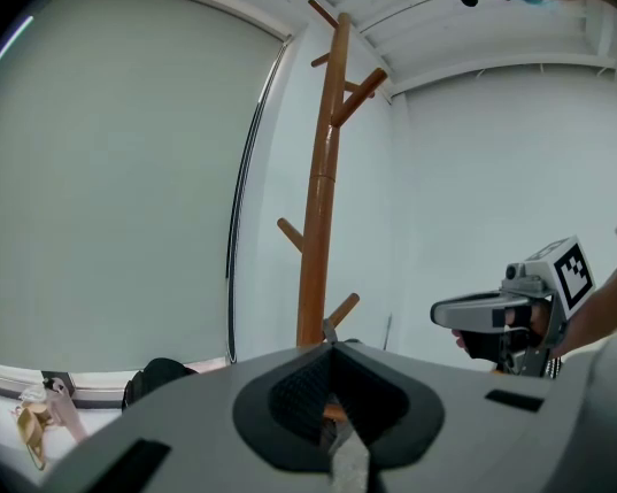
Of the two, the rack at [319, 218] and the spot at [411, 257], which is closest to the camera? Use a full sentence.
Out of the rack at [319, 218] and the spot at [411, 257], closest to the camera is the rack at [319, 218].

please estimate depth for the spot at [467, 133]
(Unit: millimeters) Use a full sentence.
The spot at [467, 133] appears at a camera distance of 764 mm.

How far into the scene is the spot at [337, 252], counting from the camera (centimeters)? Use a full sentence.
Looking through the camera, the spot at [337, 252] is about 75.7 cm away.

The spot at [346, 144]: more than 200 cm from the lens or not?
Nope

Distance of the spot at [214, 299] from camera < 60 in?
Yep

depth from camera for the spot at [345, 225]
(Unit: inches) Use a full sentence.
The spot at [345, 225] has a depth from the camera of 31.0 in.

